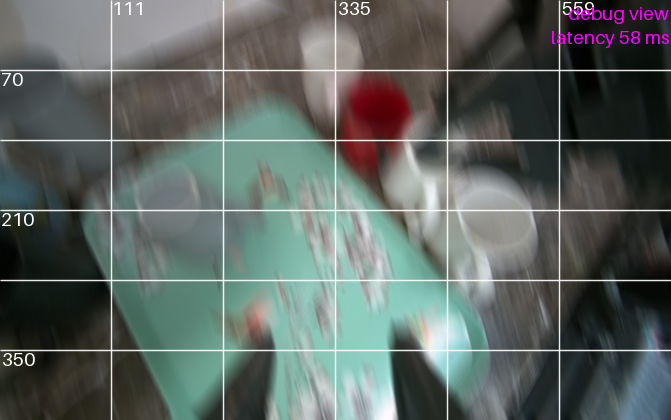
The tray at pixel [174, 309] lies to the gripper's left.
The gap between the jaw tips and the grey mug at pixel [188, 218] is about 7 inches.
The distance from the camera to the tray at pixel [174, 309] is 11 inches.
